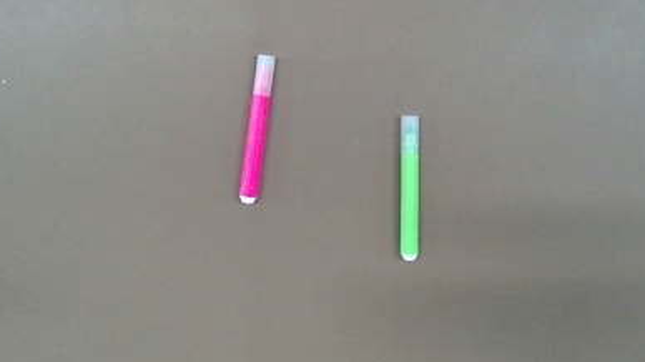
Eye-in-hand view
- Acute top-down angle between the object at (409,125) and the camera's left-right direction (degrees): 89
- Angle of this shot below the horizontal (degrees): 80
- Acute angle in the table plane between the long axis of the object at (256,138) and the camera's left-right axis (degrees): 81
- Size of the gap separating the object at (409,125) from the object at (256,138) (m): 0.116
